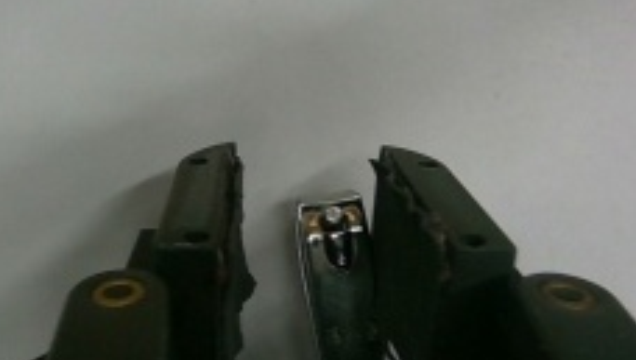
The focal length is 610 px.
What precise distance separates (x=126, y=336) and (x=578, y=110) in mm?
114

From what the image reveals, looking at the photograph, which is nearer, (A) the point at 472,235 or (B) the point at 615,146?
(A) the point at 472,235

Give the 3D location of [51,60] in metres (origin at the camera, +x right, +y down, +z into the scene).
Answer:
(-0.054, -0.024, 0.116)

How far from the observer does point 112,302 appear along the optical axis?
0.215ft

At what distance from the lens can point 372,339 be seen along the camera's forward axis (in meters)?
0.091

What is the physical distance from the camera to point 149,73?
0.393 ft

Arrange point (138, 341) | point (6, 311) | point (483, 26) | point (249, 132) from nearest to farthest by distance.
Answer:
point (138, 341) → point (6, 311) → point (249, 132) → point (483, 26)

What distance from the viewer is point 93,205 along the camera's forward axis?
107 mm

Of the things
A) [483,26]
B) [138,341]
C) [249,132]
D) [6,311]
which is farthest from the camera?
[483,26]

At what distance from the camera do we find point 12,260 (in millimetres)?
100

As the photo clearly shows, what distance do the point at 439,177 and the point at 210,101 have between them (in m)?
0.053

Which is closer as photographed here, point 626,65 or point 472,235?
point 472,235

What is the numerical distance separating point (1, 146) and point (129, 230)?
2.9 centimetres

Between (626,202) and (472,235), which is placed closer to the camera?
(472,235)

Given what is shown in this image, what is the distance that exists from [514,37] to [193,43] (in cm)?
7.3

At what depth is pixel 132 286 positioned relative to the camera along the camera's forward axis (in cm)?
6.8

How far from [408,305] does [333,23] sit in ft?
0.242

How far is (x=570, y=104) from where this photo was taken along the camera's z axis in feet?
0.457

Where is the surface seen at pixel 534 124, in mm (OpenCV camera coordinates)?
(46, -12, 135)

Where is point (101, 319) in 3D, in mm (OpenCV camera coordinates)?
(-23, 15, 62)

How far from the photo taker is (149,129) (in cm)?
11.5

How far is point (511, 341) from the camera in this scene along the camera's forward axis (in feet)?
0.228
